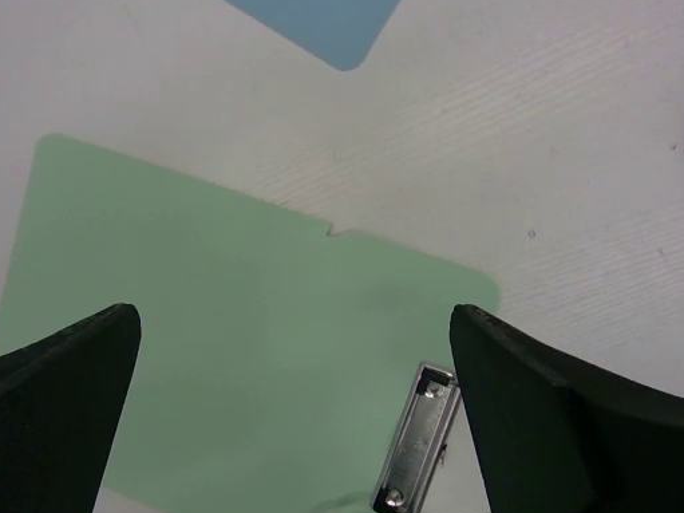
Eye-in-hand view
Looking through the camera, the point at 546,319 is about thirty centimetres away.
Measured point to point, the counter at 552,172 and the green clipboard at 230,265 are twenty centimetres apart.
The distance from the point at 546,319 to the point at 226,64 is twenty-four centimetres.
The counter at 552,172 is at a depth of thirty centimetres.
